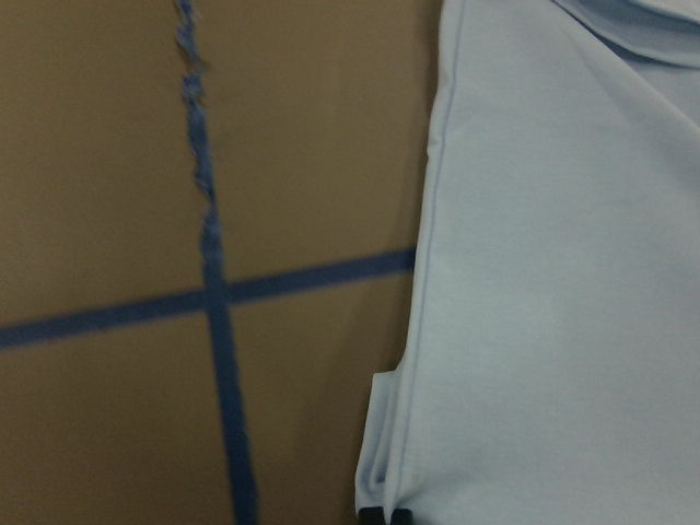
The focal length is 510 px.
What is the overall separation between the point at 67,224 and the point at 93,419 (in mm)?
86

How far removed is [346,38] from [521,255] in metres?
0.142

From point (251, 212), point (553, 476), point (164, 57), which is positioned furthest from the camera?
point (164, 57)

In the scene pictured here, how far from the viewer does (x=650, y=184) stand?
0.241 metres

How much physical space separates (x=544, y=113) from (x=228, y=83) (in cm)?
15.8

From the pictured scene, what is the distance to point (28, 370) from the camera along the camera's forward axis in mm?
208

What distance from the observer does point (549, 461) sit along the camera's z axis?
20.3 cm

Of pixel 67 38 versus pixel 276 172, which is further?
pixel 67 38

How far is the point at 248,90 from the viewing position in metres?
0.252

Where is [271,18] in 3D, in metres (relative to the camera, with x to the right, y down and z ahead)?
(-0.042, -0.131, 0.268)

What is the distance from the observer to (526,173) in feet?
0.795

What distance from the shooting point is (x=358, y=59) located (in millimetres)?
259

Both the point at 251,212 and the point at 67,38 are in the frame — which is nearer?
the point at 251,212

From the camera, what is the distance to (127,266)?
220mm

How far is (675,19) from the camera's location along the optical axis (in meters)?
0.269

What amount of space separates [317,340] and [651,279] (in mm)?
153

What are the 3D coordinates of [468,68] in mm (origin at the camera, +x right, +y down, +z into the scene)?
(60, -100, 257)

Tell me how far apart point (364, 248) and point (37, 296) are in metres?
0.141

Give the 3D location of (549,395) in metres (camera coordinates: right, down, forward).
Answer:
(0.083, 0.054, 0.211)

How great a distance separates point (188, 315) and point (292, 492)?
0.271ft

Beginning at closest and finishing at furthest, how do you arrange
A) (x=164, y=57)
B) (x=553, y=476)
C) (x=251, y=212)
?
(x=553, y=476) → (x=251, y=212) → (x=164, y=57)

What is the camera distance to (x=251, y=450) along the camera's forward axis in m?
0.199

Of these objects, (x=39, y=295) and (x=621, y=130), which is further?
(x=621, y=130)
